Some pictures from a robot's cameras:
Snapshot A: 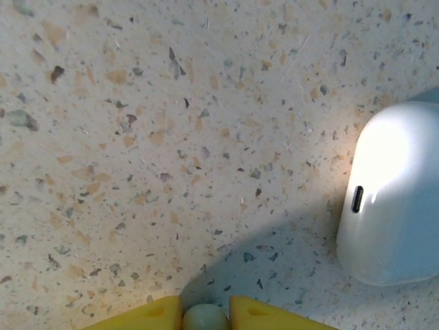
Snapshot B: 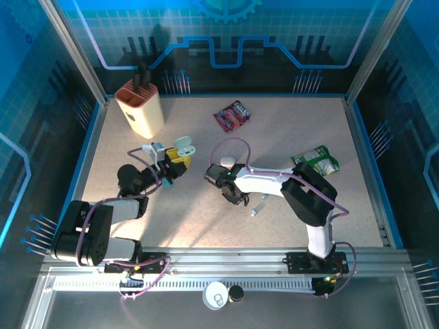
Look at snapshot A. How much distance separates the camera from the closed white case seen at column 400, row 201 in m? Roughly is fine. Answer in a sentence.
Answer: It's roughly 0.09 m from the lens.
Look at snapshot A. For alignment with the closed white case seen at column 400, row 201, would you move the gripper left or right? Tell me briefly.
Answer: From what I can see, right.
